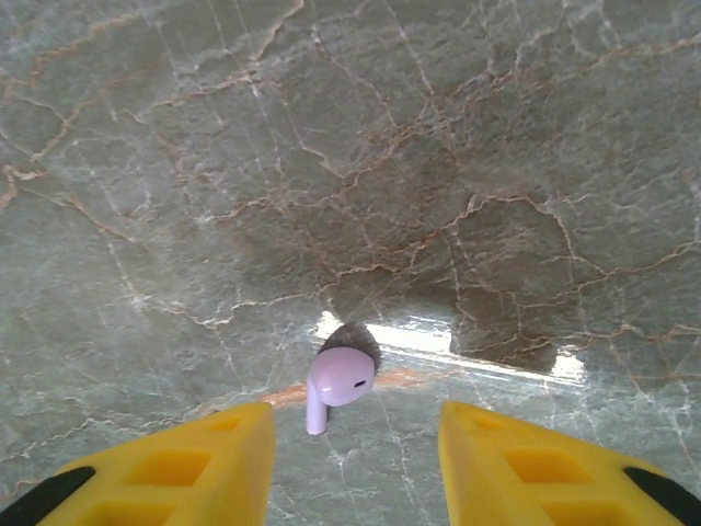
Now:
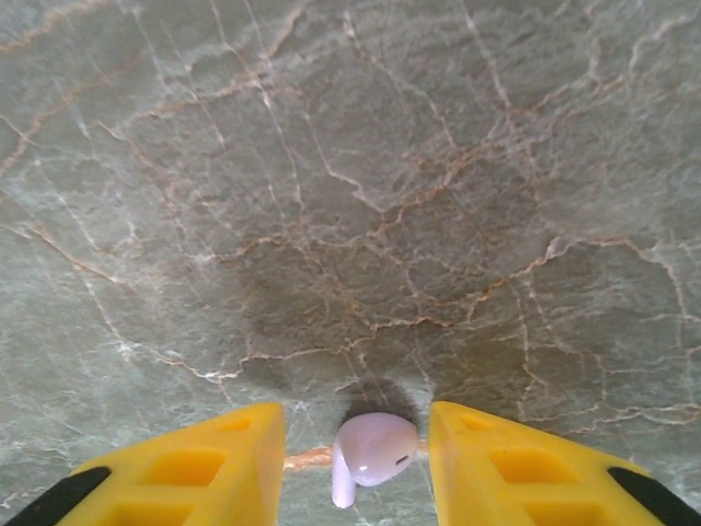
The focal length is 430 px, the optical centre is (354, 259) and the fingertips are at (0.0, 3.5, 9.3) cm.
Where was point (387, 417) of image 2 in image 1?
[350, 352]
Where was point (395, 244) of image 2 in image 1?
[353, 204]
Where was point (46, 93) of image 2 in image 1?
[86, 87]
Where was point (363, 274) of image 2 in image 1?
[329, 229]
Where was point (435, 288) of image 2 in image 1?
[385, 240]
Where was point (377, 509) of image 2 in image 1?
[345, 440]
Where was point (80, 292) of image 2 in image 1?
[103, 251]
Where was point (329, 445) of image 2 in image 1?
[304, 381]
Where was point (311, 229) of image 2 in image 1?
[289, 193]
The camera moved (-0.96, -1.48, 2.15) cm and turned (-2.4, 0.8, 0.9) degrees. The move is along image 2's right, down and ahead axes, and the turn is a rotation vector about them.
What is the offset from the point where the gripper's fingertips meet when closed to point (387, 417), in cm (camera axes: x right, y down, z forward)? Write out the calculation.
Same point in image 1: (350, 352)
Lens distortion: small
Without the rotation = (350, 352) rotated by (2.4, -0.8, -0.9) degrees = (345, 333)
Shift in y = 333 - 417 = -84 px
Pixels from centre = 333 - 259 = 74 px
Depth = (focal length · move down - pixels from centre · move ahead) / shift = (430 · (-1.48) - 74 · 2.15) / (-84) = (-636.4 - 159.1) / (-84) = -795.5 / (-84) = 9.5 cm
Right of the camera = (x - centre x) · depth / focal length = (387 - 354) · 9.5 / 430 = 0.7 cm
Down from the camera = (y - centre y) · depth / focal length = (417 - 259) · 9.5 / 430 = 3.5 cm
From the fingertips = (right, down, depth) - fingertips = (0.7, 3.5, 9.5) - (0.0, 3.5, 9.3) = (0.7, 0.0, 0.2) cm
Is that point where the fingertips would close? yes
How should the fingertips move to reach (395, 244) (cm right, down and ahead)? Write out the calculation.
Same point in image 1: (353, 204)
Lens distortion: small
Without the rotation = (353, 204) rotated by (2.4, -0.8, -0.9) degrees = (346, 186)
Shift in y = 186 - 244 = -58 px
Pixels from centre = 186 - 259 = -73 px
Depth = (focal length · move down - pixels from centre · move ahead) / shift = (430 · (-1.48) - (-73) · 2.15) / (-58) = (-636.4 - (-156.95)) / (-58) = -479.45 / (-58) = 8.3 cm
Right of the camera = (x - centre x) · depth / focal length = (395 - 354) · 8.3 / 430 = 0.8 cm
Down from the camera = (y - centre y) · depth / focal length = (244 - 259) · 8.3 / 430 = -0.3 cm
From the fingertips = (right, down, depth) - fingertips = (0.8, -0.3, 8.3) - (0.0, 3.5, 9.3) = (0.8, -3.8, -1.0) cm
Is that point where the fingertips would close? no
